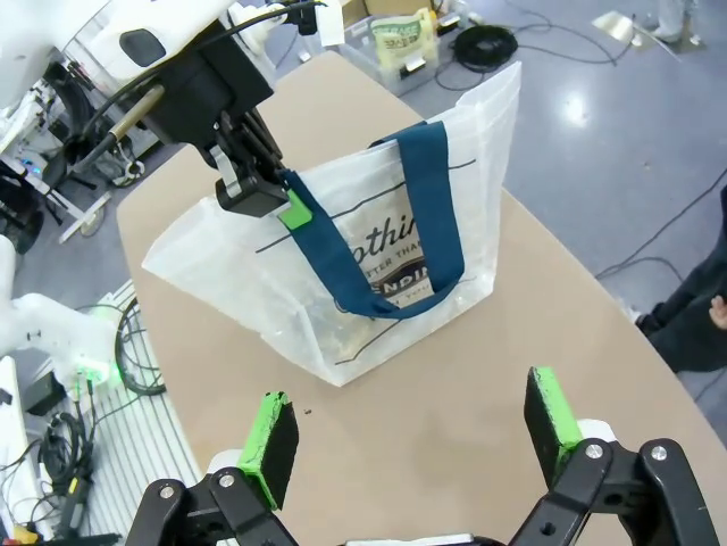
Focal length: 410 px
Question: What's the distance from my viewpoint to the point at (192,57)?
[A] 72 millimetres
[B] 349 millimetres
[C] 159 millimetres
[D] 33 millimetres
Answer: [C]

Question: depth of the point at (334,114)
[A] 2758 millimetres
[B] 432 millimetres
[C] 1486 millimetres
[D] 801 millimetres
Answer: [D]

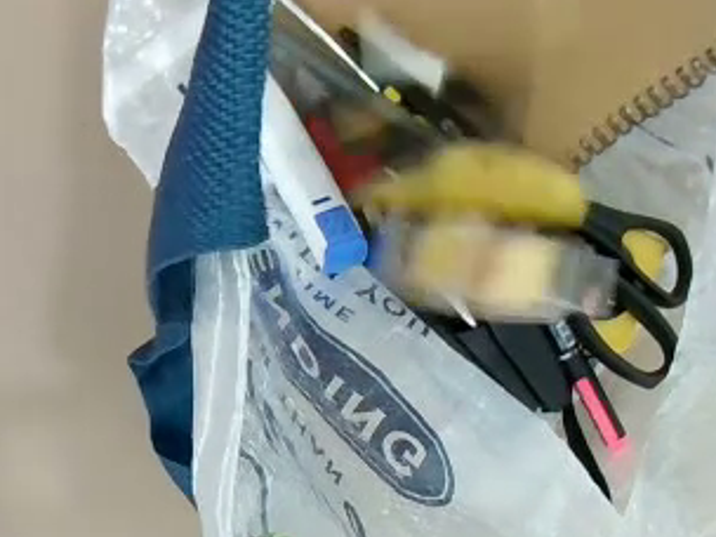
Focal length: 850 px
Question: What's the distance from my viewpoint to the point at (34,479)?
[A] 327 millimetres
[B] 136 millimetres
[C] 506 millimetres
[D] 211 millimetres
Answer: [A]

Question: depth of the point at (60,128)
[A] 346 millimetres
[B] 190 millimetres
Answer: [A]

